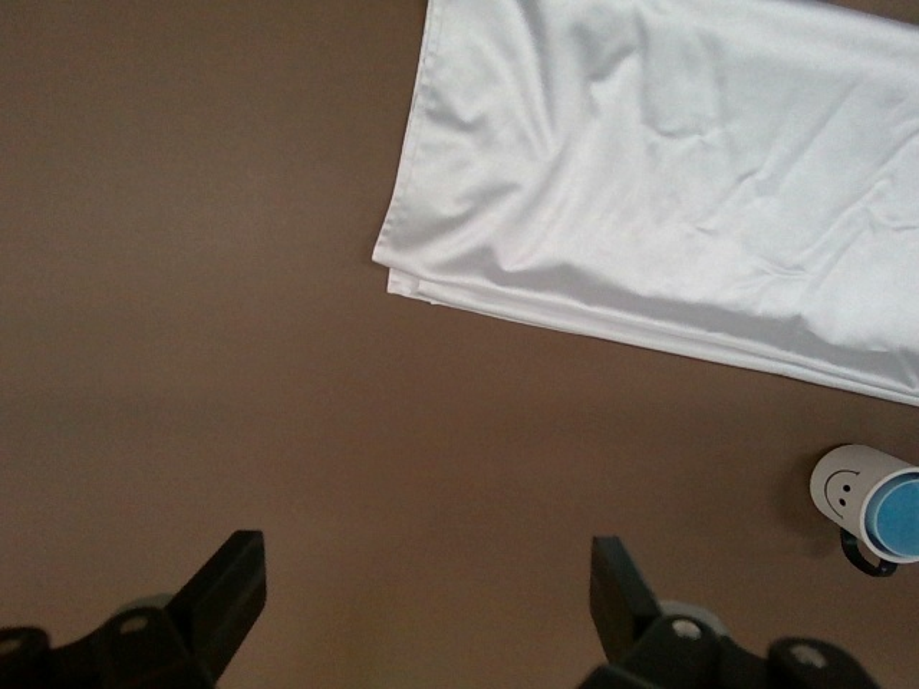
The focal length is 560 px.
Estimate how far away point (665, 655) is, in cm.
9.7
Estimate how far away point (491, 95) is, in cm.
53.4
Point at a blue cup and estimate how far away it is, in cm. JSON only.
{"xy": [892, 516], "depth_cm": 51.6}
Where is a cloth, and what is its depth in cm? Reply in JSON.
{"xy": [671, 175], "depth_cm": 54.7}
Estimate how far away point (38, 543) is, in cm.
59.5
